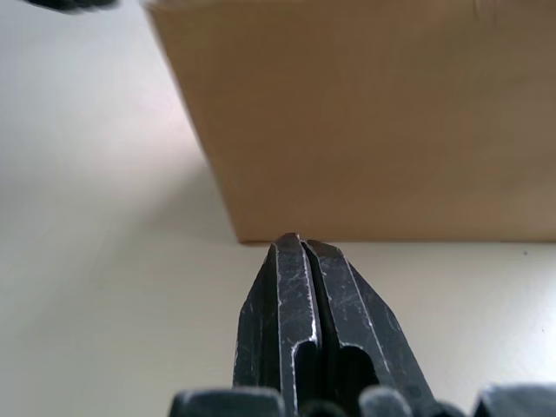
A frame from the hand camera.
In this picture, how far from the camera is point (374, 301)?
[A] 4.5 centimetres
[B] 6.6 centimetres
[B] 6.6 centimetres
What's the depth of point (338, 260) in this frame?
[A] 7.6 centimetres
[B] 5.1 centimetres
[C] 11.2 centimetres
[A] 7.6 centimetres
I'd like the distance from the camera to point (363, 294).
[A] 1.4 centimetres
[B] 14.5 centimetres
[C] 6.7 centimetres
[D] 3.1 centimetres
[C] 6.7 centimetres
